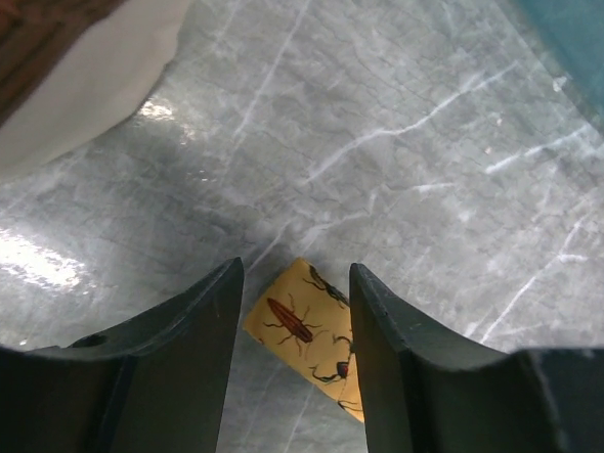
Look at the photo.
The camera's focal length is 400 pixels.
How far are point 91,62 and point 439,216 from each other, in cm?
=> roughly 16.9 cm
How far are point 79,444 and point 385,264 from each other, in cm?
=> roughly 15.6 cm
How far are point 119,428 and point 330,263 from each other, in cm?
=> roughly 12.7 cm
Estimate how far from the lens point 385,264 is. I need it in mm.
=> roughly 193 mm
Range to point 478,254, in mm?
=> roughly 214 mm
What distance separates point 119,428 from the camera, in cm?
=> roughly 6.2 cm
